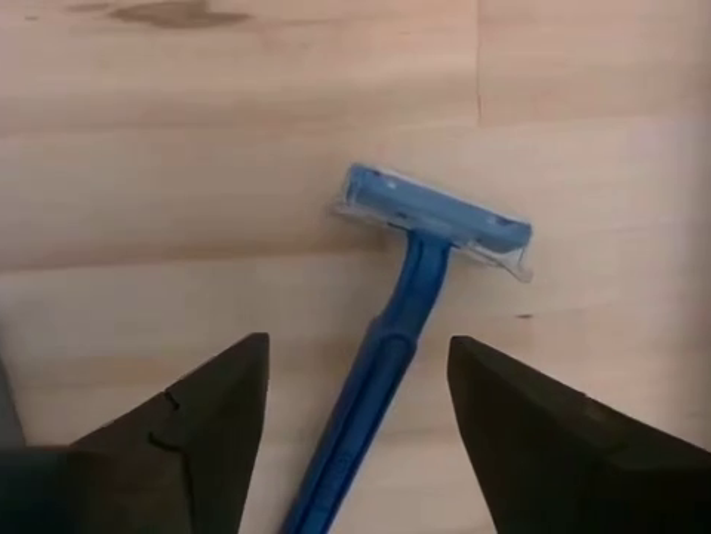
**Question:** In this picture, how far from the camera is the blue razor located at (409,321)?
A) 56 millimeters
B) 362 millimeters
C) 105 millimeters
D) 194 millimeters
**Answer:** C

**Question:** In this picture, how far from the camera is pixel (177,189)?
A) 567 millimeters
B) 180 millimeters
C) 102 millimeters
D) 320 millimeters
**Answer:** C

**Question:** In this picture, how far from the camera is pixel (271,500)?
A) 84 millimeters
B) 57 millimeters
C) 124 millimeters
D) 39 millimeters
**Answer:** C

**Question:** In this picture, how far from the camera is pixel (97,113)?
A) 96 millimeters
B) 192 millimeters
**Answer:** A

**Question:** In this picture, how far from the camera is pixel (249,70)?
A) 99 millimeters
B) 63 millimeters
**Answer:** A

